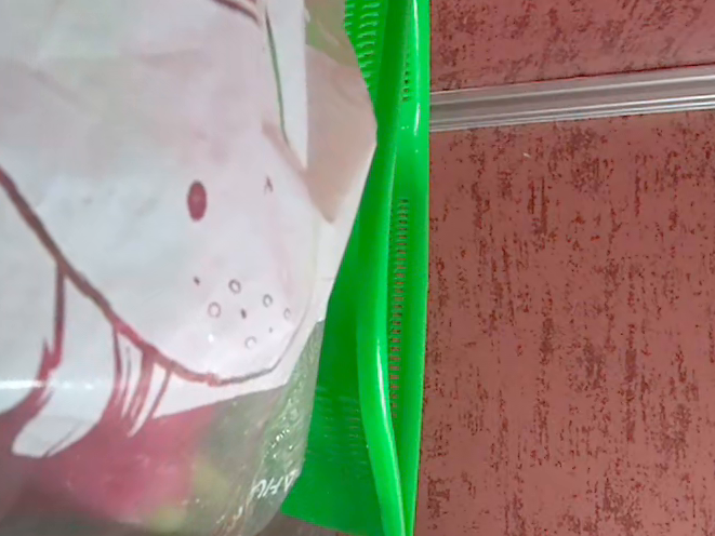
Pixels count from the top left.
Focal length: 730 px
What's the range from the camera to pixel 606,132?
It's 88.9 cm away.
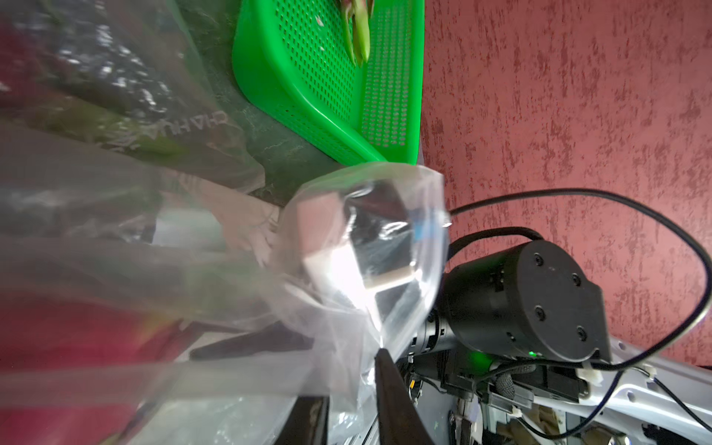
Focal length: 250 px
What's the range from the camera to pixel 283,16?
It's 28.7 cm away.
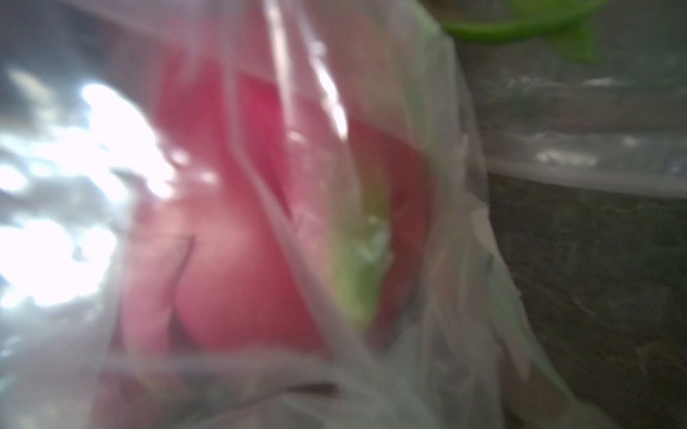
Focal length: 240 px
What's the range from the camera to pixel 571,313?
It's 8.2 cm away.
